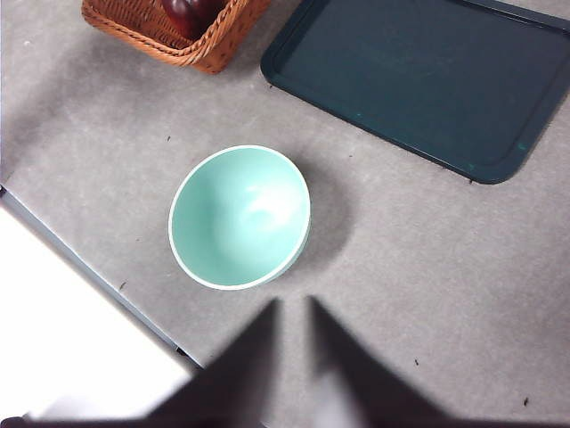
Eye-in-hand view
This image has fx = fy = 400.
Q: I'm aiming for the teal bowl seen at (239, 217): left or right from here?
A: Left
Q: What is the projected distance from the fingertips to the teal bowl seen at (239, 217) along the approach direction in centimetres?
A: About 24.1 centimetres
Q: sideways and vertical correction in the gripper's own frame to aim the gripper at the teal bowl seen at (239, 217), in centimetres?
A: Left 5.0 centimetres; down 6.6 centimetres
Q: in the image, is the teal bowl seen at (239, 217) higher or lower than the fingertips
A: Higher
